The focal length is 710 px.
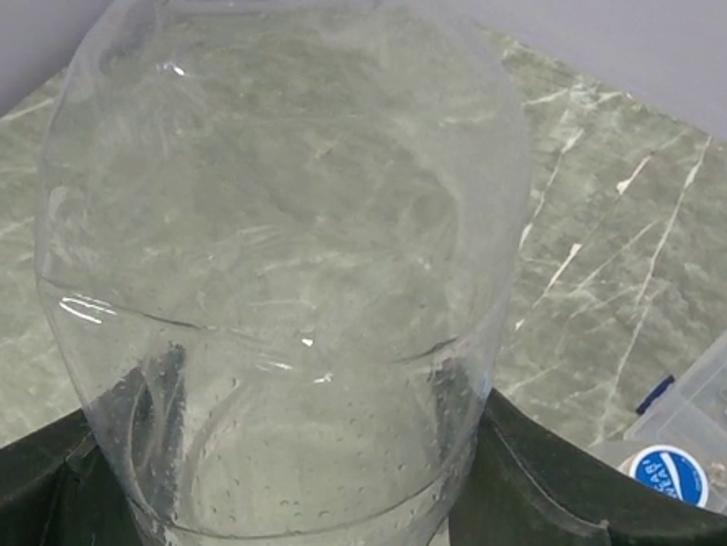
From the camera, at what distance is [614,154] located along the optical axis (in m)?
0.610

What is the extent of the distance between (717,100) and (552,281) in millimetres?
210

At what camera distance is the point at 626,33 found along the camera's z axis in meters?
0.606

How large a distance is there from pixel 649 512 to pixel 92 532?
2.62 inches

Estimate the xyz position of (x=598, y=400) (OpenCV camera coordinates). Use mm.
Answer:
(166, 90, 507)

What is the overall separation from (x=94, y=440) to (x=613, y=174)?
57.1cm

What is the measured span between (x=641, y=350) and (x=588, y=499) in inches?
19.03

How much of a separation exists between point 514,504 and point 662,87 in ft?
2.020

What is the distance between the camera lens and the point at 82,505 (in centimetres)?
8.7

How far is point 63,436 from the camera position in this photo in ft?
0.317

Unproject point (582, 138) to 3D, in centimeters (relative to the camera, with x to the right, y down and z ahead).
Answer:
(18.8, -11.6, 62.1)

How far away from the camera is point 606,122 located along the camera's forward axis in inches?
24.70

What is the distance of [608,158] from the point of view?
60.9 cm

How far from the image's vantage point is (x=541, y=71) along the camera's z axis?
0.660m

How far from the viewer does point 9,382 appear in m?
0.533

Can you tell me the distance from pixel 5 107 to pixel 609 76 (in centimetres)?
57.9

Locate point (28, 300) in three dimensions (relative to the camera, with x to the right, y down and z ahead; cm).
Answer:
(-27.3, 2.3, 56.7)

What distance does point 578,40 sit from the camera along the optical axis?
2.101ft
